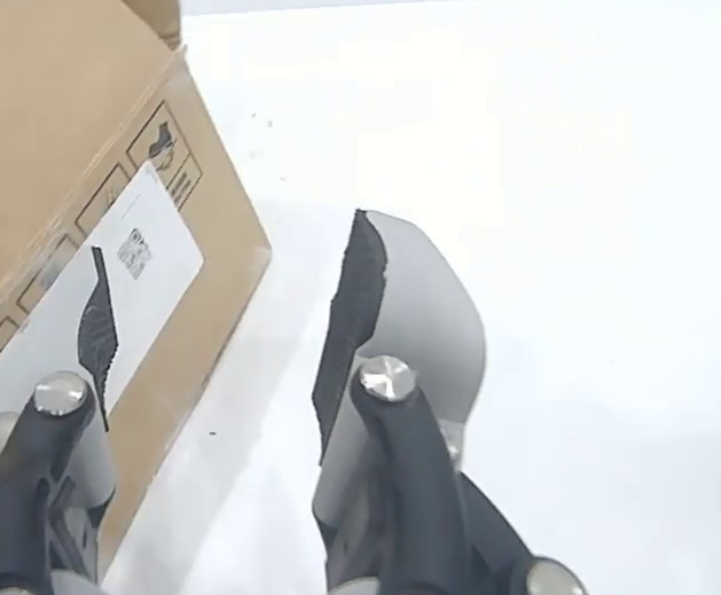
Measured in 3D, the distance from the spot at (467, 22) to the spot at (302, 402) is 32.8 centimetres.
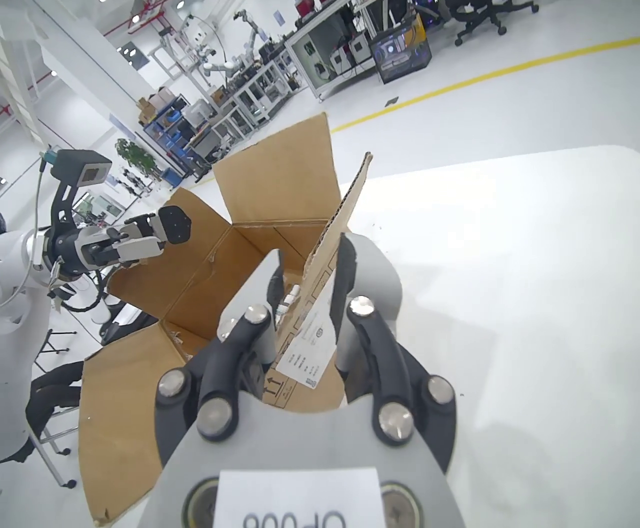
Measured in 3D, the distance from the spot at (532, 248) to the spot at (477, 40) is 274.7 centimetres.
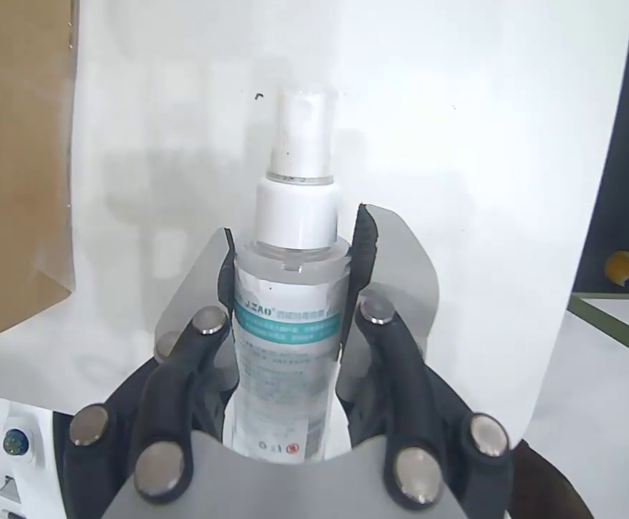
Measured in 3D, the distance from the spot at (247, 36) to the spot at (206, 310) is 13.0 centimetres.
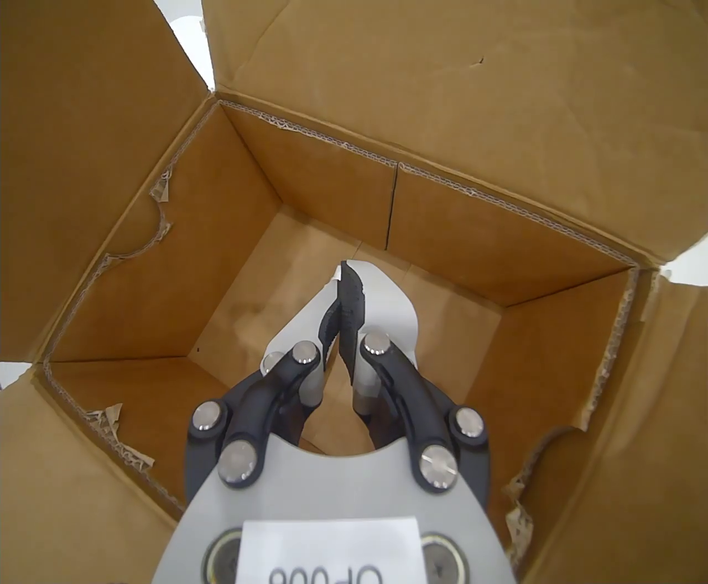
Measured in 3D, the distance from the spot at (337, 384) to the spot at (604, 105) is 28.5 centimetres.
